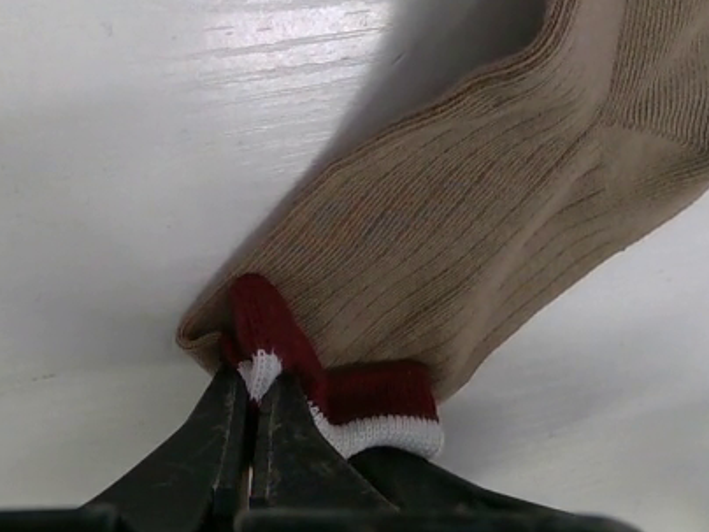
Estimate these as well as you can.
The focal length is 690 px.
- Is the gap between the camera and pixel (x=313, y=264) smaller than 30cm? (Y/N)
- Y
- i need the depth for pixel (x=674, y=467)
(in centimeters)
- 26.7cm
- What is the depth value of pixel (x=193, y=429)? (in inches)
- 4.0in
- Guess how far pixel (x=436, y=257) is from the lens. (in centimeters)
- 15.3cm
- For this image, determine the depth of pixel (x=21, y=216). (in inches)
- 4.5in
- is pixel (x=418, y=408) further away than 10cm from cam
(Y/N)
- Y
